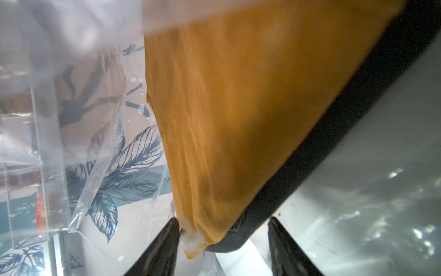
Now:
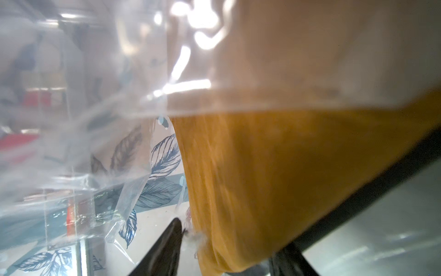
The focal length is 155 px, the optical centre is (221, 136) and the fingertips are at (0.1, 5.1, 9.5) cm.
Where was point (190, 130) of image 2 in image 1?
[170, 109]
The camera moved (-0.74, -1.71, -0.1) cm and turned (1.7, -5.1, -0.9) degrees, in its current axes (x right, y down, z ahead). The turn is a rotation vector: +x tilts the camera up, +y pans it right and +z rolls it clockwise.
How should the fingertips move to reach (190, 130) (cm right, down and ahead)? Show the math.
Same point in image 1: (170, 109)
Lens distortion: small
With the camera's turn undone = (170, 109) rotated by (-1.7, 5.1, 0.9) degrees = (185, 114)
Shift in y = 114 - 130 = -16 px
Pixels from centre = 114 - 136 = -22 px
Depth = (focal length × move down - pixels from centre × move ahead) / shift = (155 × (-1.71) - (-22) × (-0.1)) / (-16) = (-265.05 - 2.2) / (-16) = -267.25 / (-16) = 16.7 cm
Right of the camera = (x - centre x) × depth / focal length = (190 - 221) × 16.7 / 155 = -3.3 cm
Down from the camera = (y - centre y) × depth / focal length = (130 - 136) × 16.7 / 155 = -0.6 cm
Offset = (right, down, depth) - fingertips = (-3.3, -0.6, 16.7) - (0.1, 5.1, 9.5) = (-3.4, -5.7, 7.2) cm
Between the fingers? no
